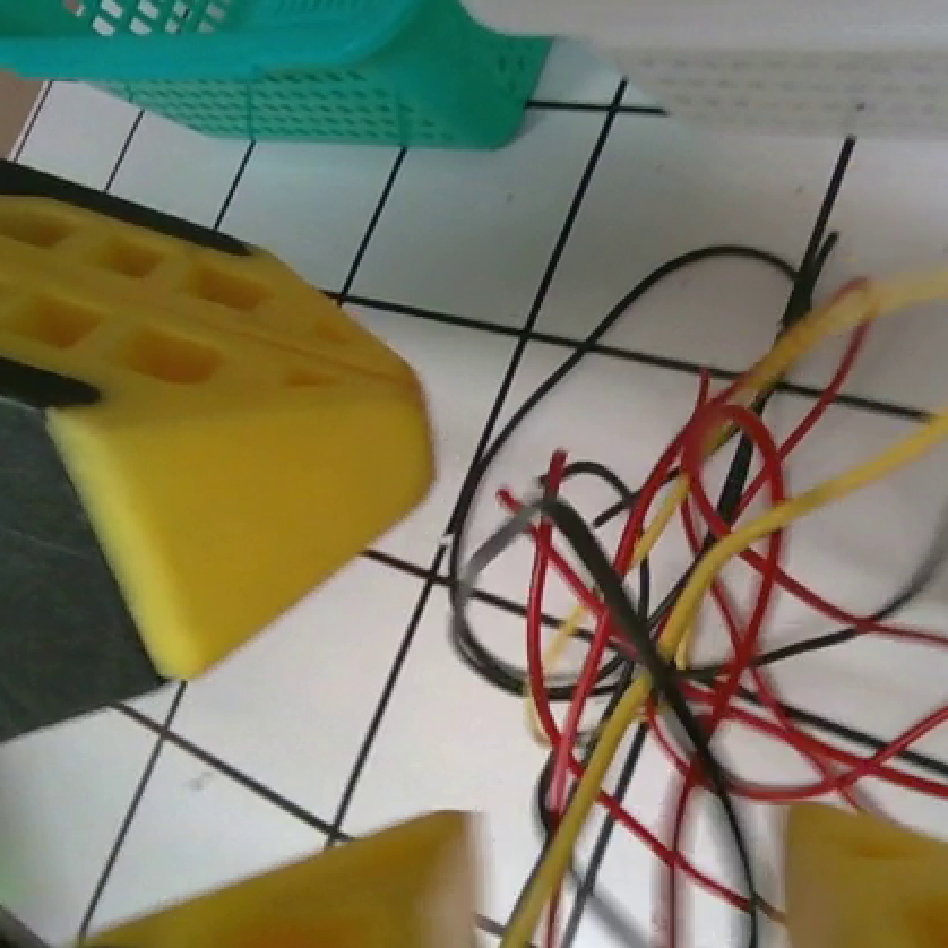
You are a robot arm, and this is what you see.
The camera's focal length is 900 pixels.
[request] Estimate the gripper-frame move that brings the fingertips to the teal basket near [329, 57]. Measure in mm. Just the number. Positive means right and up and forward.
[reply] (-88, 79, 244)
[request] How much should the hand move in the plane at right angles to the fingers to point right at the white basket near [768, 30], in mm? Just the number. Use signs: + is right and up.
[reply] (37, 84)
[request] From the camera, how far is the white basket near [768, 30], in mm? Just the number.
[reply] 213
